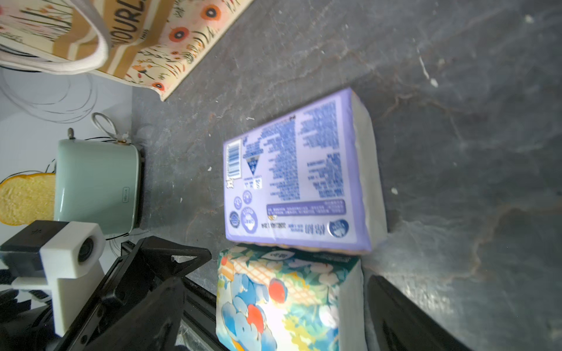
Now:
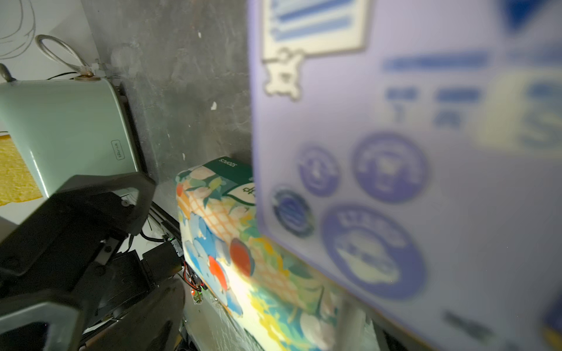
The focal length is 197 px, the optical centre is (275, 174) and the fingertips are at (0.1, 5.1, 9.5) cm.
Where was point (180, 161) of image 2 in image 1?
[177, 204]
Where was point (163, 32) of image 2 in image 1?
[189, 129]
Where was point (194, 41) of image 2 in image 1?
[206, 137]
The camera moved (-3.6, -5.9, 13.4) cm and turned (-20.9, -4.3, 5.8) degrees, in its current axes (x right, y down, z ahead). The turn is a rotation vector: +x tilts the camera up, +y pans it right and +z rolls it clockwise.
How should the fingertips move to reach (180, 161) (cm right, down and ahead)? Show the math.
Match in image 1: (177, 204)
Lens distortion: small, but non-square pixels can throw off triangulation
Depth ≈ 28.5 cm
Right of the camera = (x - centre x) · depth / focal length = (180 - 275) · 28.5 / 197 = -13.7 cm
Down from the camera = (y - centre y) · depth / focal length = (161 - 174) · 28.5 / 197 = -1.9 cm
From the fingertips = (right, down, depth) - fingertips = (-13.7, -1.9, 28.5) - (0.1, 5.1, 9.5) = (-13.8, -7.0, 19.0) cm
Is that point where the fingertips would close? no
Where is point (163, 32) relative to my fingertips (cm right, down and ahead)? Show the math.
Match in image 1: (189, 129)
Lens distortion: small, but non-square pixels can throw off triangulation
Depth ≈ 20.8 cm
Right of the camera ≈ -11.8 cm
Down from the camera ≈ -14.1 cm
From the fingertips = (right, down, depth) - fingertips = (-11.8, -14.1, 20.8) - (0.1, 5.1, 9.5) = (-11.9, -19.2, 11.3) cm
Is that point where the fingertips would close? no
